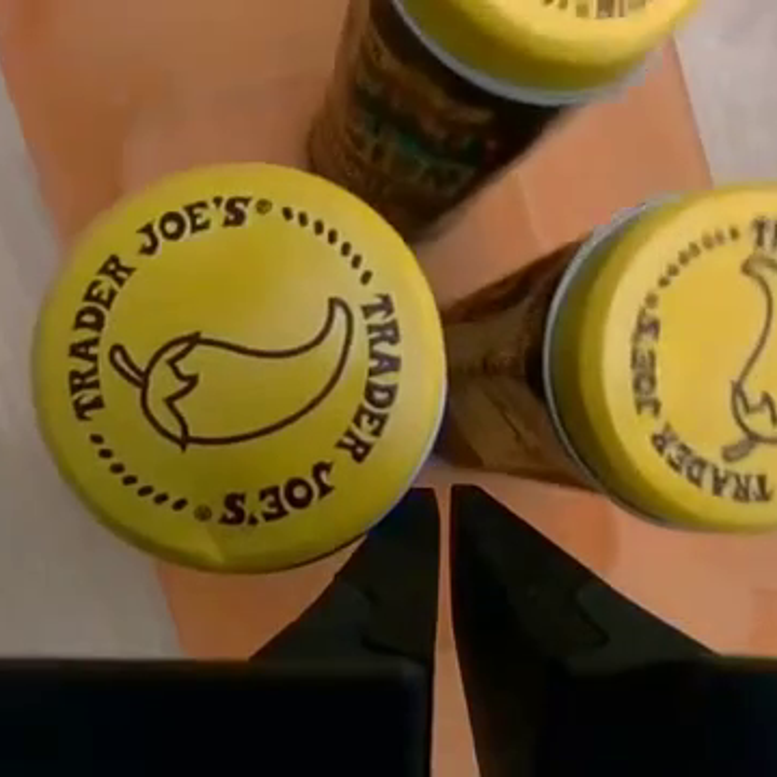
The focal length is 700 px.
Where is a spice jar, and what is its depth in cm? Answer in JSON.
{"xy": [678, 359], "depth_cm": 9.1}
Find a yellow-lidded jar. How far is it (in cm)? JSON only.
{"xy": [242, 363], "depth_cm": 7.5}
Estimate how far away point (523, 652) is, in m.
0.064
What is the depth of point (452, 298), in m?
0.201
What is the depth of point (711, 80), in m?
0.218
